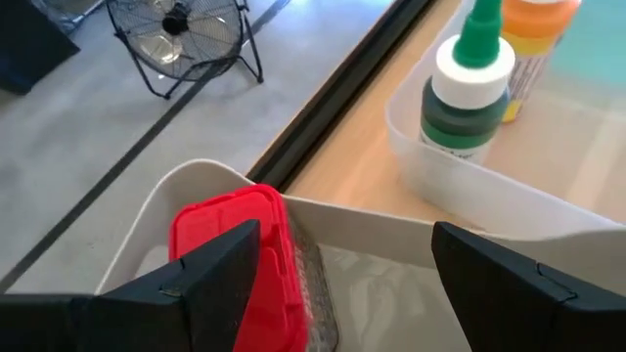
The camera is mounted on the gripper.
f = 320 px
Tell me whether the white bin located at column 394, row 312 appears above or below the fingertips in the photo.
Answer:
below
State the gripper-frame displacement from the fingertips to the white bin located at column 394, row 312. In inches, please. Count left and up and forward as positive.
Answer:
(-1.2, -2.7, 1.5)
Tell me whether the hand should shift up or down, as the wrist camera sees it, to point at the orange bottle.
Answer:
up
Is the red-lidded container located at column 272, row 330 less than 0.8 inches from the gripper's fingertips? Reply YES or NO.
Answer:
NO
